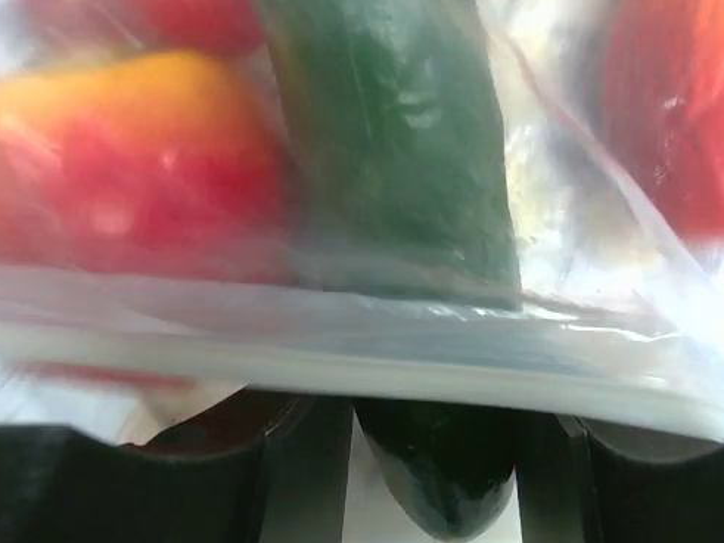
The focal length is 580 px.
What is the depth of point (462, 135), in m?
0.161
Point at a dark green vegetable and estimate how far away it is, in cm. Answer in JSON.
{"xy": [367, 5], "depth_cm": 15.2}
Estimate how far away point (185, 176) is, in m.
0.151
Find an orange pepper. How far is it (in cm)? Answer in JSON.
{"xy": [137, 165], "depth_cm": 14.7}
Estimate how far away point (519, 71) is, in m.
0.182
